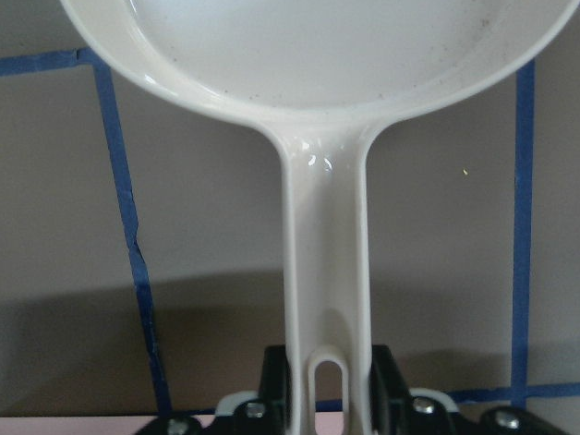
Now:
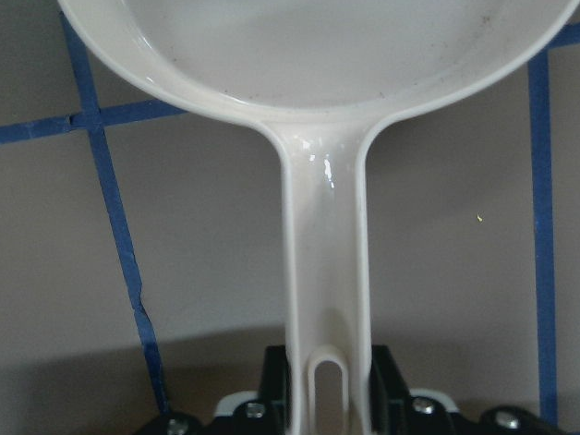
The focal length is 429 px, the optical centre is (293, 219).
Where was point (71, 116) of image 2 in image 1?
[78, 50]
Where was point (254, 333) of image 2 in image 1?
[246, 277]
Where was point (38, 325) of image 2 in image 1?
[31, 261]
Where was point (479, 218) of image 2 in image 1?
[467, 174]
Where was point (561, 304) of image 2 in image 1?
[537, 260]
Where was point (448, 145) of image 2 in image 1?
hidden
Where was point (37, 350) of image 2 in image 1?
[28, 286]
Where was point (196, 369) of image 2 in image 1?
[186, 311]
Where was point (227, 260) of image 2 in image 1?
[224, 204]
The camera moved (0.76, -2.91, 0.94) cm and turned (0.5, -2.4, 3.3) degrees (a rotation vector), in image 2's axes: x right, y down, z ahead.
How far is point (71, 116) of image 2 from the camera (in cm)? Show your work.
In image 1: (78, 50)
Lens distortion: small
With the camera's turn undone = (78, 50) rotated by (-0.5, 2.4, -3.3) degrees = (92, 69)
Parallax in y = 69 - 116 = -47 px
Pixels from centre = 69 - 219 = -150 px
Depth = (focal length * move down - pixels from centre * move ahead) / parallax = (429 * (-2.91) - (-150) * 0.94) / (-47) = (-1248.39 - (-141)) / (-47) = -1107.39 / (-47) = 23.6 cm
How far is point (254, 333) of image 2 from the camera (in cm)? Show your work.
In image 1: (246, 277)
Lens distortion: small
With the camera's turn undone = (246, 277) rotated by (-0.5, 2.4, -3.3) degrees = (268, 283)
Parallax in y = 283 - 333 = -50 px
Pixels from centre = 283 - 219 = 64 px
Depth = (focal length * move down - pixels from centre * move ahead) / parallax = (429 * (-2.91) - 64 * 0.94) / (-50) = (-1248.39 - 60.16) / (-50) = -1308.55 / (-50) = 26.2 cm
